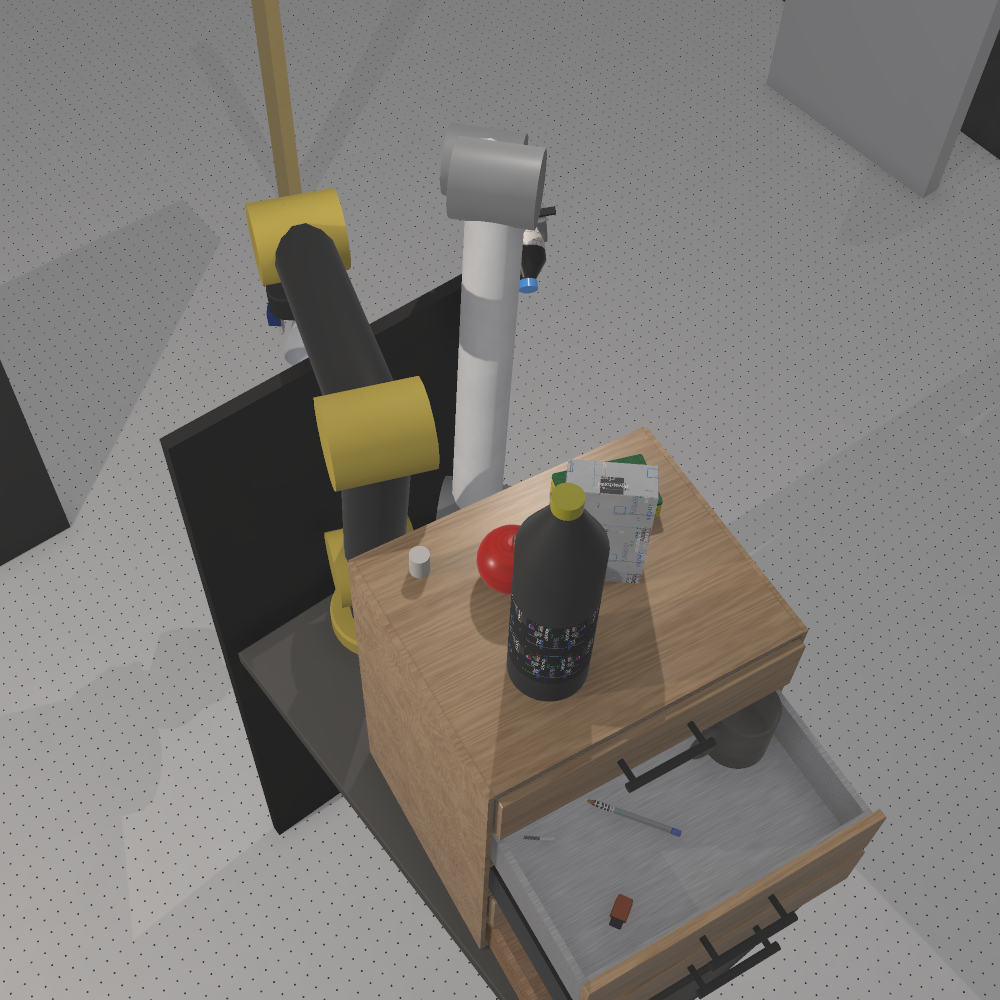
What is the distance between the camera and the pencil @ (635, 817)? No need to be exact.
5 feet
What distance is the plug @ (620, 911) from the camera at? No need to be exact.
5 feet
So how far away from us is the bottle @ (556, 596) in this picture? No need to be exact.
4 feet
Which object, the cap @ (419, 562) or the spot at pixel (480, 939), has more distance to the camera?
The spot at pixel (480, 939)
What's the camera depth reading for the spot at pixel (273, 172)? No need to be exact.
12 feet
